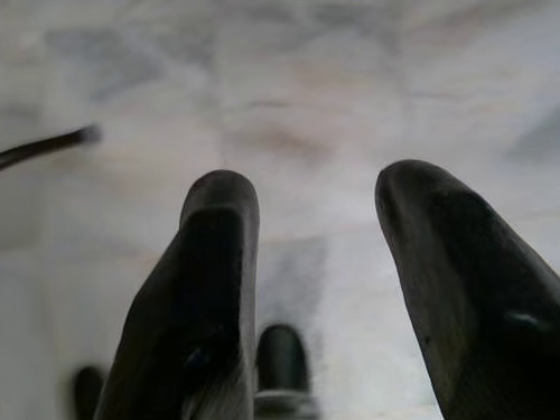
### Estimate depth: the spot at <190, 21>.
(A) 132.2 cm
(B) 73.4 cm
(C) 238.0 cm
B

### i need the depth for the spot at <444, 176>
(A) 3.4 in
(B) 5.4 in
A

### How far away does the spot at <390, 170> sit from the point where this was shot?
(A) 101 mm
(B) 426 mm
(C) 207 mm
A

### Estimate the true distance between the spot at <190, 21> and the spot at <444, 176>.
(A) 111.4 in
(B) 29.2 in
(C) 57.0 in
B

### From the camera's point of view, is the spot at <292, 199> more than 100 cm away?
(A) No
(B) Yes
A

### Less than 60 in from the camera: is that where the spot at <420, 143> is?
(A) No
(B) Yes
B

